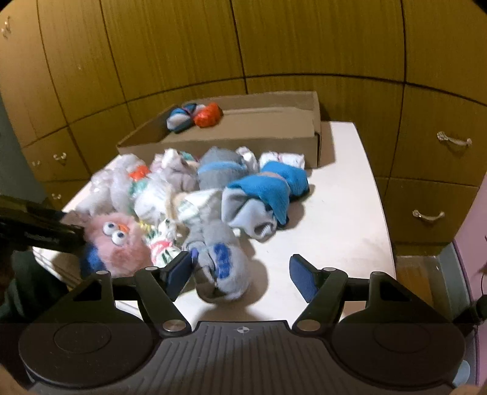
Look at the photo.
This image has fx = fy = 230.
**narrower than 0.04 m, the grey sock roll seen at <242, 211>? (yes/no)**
yes

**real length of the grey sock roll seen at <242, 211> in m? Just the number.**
0.052

